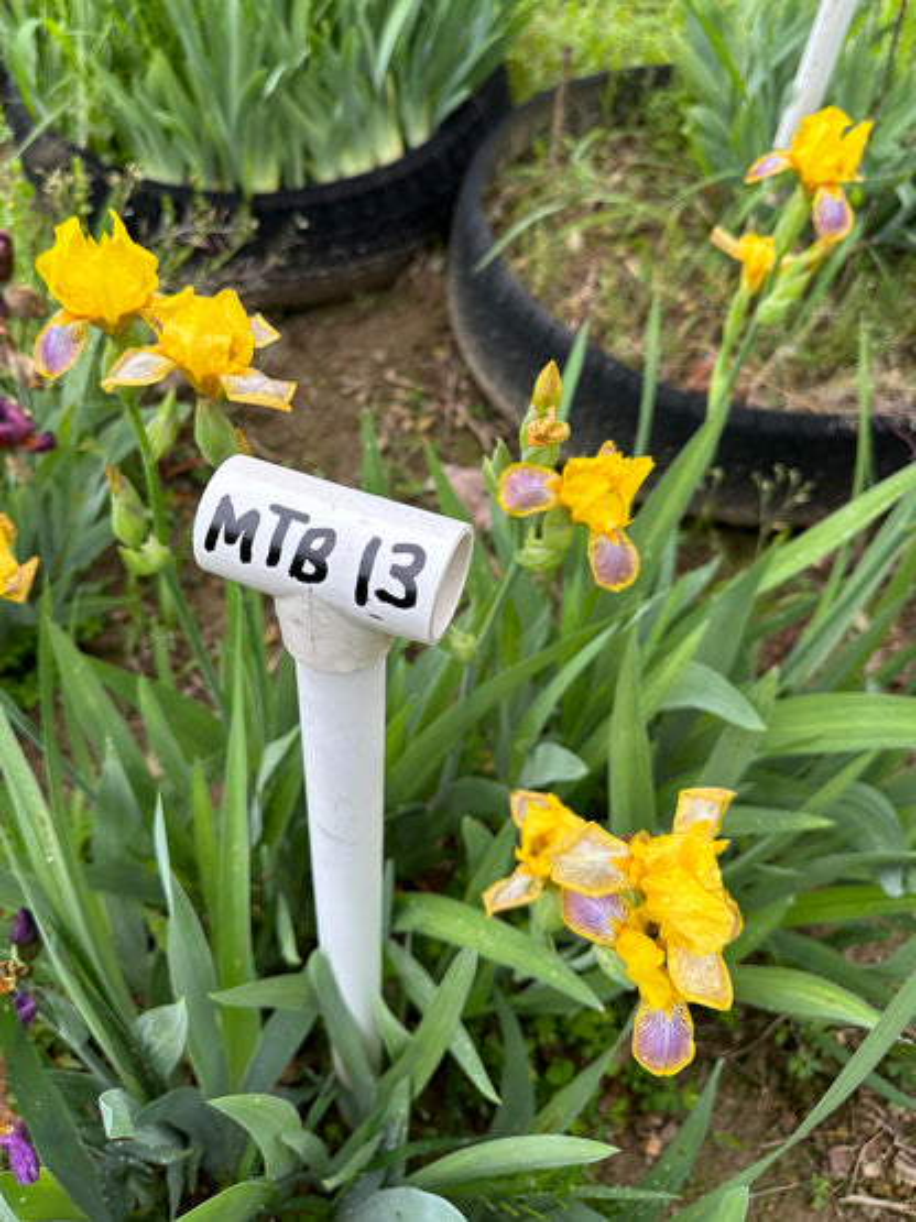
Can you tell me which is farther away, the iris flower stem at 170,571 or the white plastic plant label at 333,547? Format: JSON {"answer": "iris flower stem"}
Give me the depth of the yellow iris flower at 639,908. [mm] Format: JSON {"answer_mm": 445}
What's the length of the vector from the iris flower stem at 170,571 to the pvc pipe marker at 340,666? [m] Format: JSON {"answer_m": 0.177}
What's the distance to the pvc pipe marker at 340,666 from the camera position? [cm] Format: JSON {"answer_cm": 41.6}
